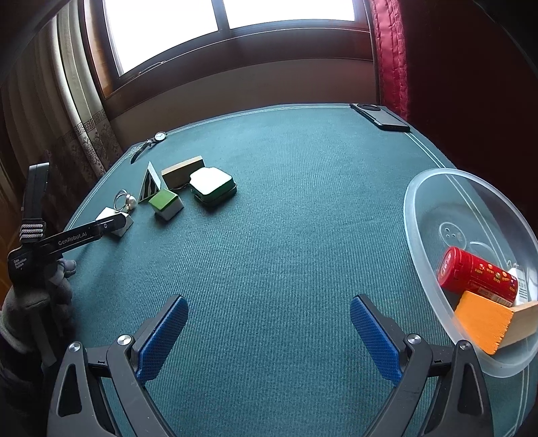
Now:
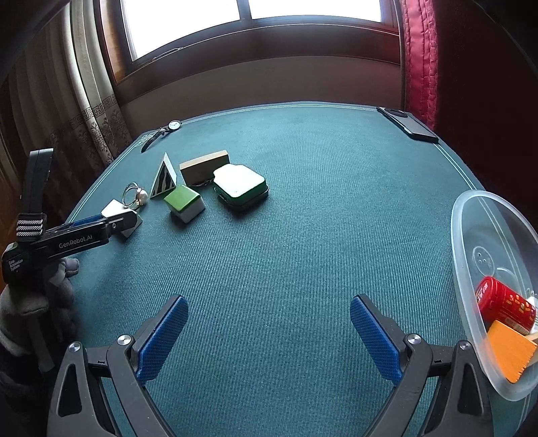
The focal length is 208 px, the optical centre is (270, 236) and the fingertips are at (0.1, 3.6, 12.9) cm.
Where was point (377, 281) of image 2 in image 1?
[331, 257]
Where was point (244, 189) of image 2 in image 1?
[214, 187]
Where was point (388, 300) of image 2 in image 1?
[342, 274]
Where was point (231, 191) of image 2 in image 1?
[203, 190]
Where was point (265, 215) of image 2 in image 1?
[233, 208]
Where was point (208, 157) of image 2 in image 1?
[185, 163]
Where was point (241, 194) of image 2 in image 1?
[211, 191]
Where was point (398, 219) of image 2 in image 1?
[356, 202]
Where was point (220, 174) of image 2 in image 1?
[194, 177]
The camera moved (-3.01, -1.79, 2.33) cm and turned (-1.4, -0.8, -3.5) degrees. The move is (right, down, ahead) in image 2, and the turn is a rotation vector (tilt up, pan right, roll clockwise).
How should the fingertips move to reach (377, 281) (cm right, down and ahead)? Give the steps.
Match in image 1: (331, 257)
Lens distortion: too large to triangulate
Depth: about 14.0 cm
Right of the camera: about 8.1 cm
Down from the camera: about 3.4 cm
From the fingertips = (right, down, depth) - fingertips = (8.1, 3.4, 14.0) - (0.1, 3.6, 12.9) = (8.0, -0.2, 1.1) cm
Would closing now pinch that exact spot? no
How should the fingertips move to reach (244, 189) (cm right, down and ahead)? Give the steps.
Match in image 1: (214, 187)
Lens distortion: too large to triangulate
Depth: about 19.2 cm
Right of the camera = (x - centre x) * depth / focal length = (244 - 270) * 19.2 / 208 = -2.4 cm
Down from the camera = (y - centre y) * depth / focal length = (189 - 236) * 19.2 / 208 = -4.3 cm
From the fingertips = (right, down, depth) - fingertips = (-2.4, -4.3, 19.2) - (0.1, 3.6, 12.9) = (-2.5, -7.9, 6.3) cm
Would closing now pinch that exact spot? no
